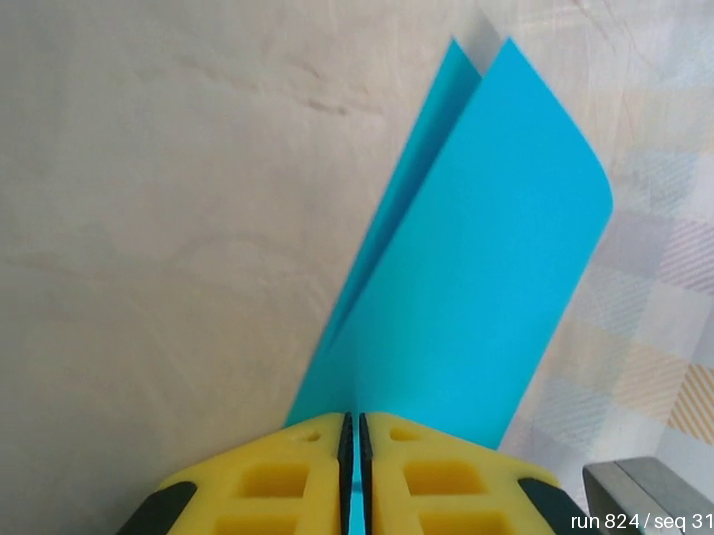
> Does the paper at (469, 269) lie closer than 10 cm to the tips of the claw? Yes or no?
yes
